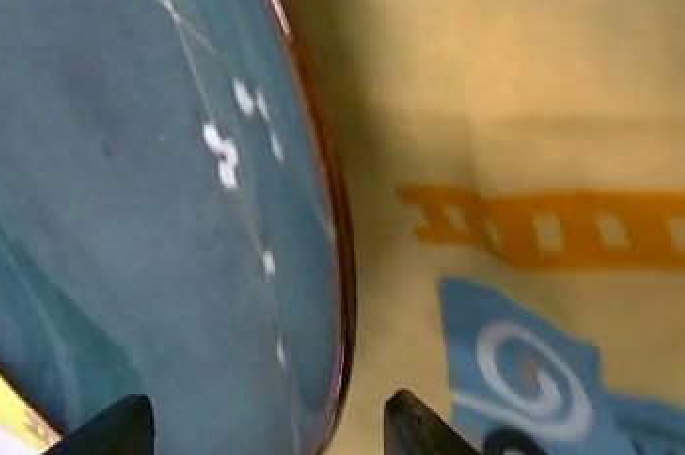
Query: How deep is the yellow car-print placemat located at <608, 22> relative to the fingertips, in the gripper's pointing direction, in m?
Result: 0.018 m.
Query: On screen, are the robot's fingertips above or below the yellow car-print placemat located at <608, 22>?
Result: The robot's fingertips appear below the yellow car-print placemat located at <608, 22> in the camera image.
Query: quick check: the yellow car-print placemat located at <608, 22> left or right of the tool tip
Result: Right, I think.
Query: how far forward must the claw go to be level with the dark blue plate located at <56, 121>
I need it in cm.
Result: 9.0 cm from the fingertips.
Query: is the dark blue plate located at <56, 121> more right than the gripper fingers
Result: no
